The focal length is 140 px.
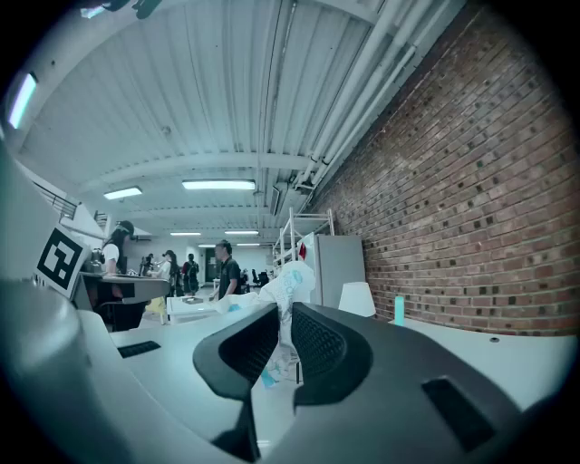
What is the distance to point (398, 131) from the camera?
80.6cm

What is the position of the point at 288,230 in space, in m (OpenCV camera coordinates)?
(0.024, -0.055, 2.393)

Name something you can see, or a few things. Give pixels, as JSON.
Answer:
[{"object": "crumpled white wrapper", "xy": [290, 284]}]

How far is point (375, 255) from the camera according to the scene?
3.875 ft

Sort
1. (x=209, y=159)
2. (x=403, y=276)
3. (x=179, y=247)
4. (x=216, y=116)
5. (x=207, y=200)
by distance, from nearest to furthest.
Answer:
1. (x=403, y=276)
2. (x=216, y=116)
3. (x=209, y=159)
4. (x=207, y=200)
5. (x=179, y=247)

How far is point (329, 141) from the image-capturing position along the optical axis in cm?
148.3

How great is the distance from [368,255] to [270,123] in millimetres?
1928

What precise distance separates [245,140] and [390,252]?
85.59 inches

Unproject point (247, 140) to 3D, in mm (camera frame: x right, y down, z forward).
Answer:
(-551, -1302, 1662)

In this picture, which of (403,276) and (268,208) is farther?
(268,208)

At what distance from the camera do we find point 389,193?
39.91 inches

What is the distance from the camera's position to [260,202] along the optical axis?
3.47 m

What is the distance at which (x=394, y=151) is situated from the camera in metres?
0.89

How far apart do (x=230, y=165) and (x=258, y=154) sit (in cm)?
46.7

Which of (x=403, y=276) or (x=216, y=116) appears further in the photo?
(x=216, y=116)

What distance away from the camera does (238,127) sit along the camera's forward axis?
1.44 meters

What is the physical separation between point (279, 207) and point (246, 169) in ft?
4.09

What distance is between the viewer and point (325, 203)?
2.23 meters
